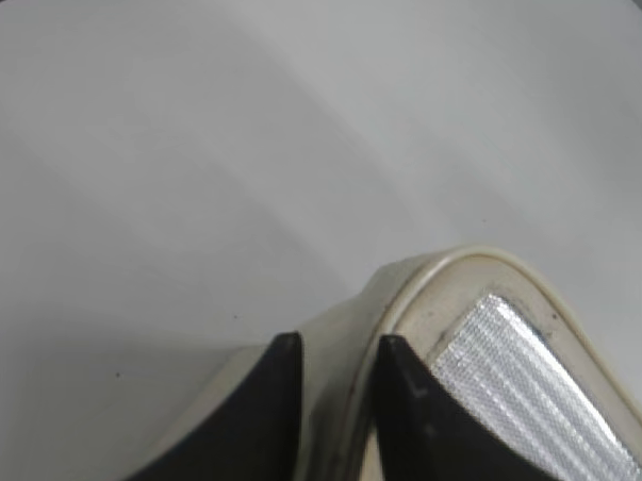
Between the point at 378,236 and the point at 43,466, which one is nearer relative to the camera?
the point at 43,466

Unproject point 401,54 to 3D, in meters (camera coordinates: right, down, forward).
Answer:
(0.047, -0.107, 0.298)

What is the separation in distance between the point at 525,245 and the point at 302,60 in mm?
165

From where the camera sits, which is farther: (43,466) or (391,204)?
(391,204)

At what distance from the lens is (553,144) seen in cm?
33.3

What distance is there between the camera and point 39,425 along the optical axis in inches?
7.79

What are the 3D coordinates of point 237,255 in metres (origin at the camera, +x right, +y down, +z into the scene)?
(-0.038, 0.007, 0.240)

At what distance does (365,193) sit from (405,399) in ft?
0.624

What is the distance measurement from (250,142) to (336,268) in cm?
7.5

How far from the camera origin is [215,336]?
0.229 metres

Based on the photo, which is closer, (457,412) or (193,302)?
(457,412)

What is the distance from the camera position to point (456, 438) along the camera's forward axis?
0.251 ft

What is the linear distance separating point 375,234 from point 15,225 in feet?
0.521

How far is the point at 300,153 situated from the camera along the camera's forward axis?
0.262 meters

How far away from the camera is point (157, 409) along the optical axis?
0.702ft

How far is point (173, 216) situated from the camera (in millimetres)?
232

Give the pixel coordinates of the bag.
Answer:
[456,282]

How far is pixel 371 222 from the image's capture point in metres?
0.269
